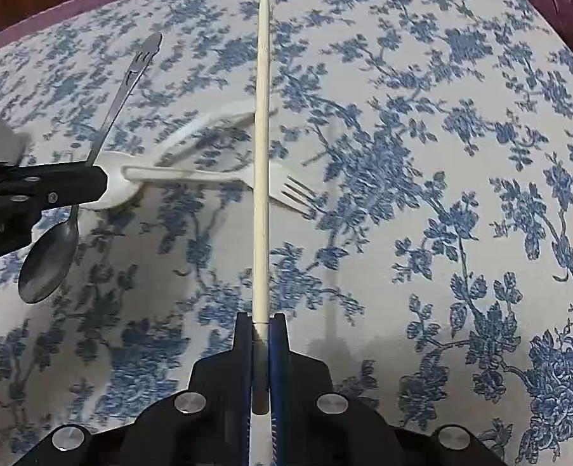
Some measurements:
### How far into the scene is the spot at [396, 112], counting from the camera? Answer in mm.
I'd estimate 281 mm.

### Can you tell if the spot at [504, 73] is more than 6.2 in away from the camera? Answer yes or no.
Yes

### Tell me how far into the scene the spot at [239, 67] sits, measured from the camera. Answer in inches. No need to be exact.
That's 14 in.

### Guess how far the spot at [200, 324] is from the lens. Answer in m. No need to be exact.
Somewhere near 0.21 m.

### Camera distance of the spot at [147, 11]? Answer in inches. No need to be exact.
20 in, roughly.

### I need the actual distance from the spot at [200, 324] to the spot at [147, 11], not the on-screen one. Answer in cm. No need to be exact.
Around 51 cm, point to point.

